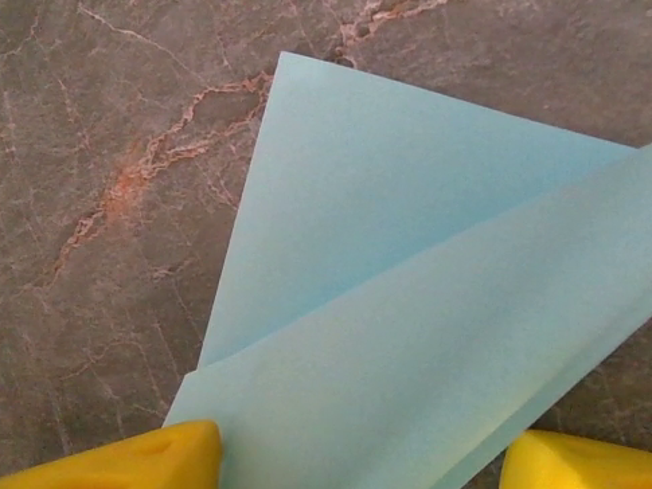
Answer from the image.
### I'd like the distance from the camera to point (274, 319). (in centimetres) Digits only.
10.6

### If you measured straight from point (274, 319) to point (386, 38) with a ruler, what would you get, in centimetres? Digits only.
5.8

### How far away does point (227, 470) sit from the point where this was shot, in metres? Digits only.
0.101

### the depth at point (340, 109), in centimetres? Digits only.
9.9

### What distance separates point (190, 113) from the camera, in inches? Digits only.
4.5

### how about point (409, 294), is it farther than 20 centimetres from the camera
no

